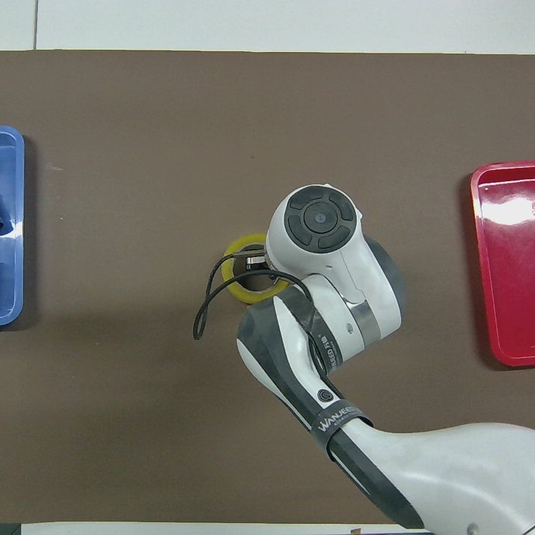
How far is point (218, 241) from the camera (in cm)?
86.0
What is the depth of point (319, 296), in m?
0.504
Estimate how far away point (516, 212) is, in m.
0.862
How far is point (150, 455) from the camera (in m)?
0.822
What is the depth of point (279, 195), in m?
0.871
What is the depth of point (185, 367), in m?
0.839
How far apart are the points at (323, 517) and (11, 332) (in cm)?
59.0
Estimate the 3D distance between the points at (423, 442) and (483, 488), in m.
0.052
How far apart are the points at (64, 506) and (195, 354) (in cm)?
31.6
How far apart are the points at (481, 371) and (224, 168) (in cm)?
54.9
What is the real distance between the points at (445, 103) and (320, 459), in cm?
63.9
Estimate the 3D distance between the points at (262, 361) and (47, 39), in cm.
74.2
